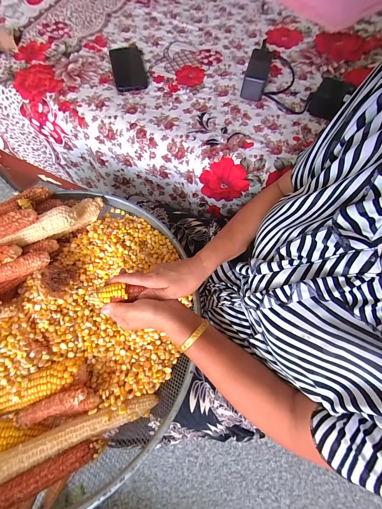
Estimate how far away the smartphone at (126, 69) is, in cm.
59.0
